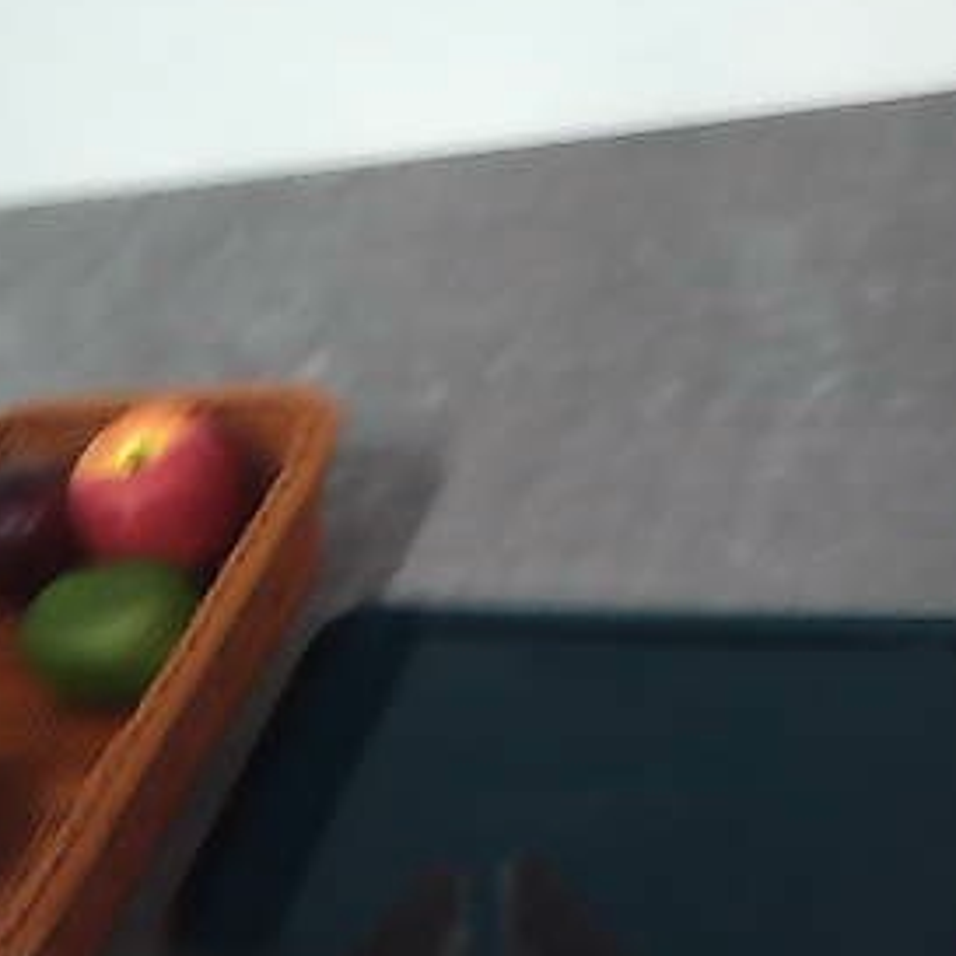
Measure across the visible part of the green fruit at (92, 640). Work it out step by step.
Real size ~ 5.6 cm
Endpoints: (61, 694), (140, 562)
Size in pixels = sqrt((140 - 61)**2 + (694 - 562)**2) = 154 px
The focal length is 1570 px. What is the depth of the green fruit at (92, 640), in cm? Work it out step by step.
Depth = focal length * real size / size in pixels = 1570 * 5.6 / 154 = 57.1 cm
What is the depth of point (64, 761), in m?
0.59
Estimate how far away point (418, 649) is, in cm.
58.5
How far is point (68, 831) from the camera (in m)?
0.49
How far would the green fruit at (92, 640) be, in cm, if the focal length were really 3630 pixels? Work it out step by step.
Depth = focal length * real size / size in pixels = 3630 * 5.6 / 154 = 132.0 cm
